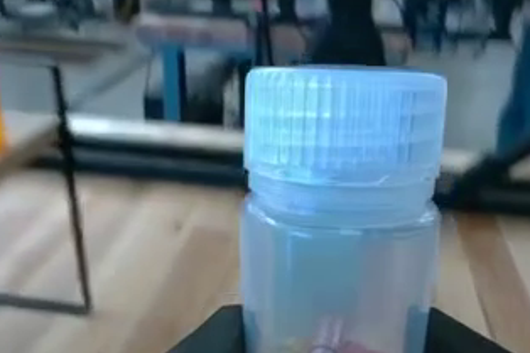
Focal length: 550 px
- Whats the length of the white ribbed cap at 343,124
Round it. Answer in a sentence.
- The true length of the white ribbed cap at 343,124, not its pixel size, is 3 centimeters.
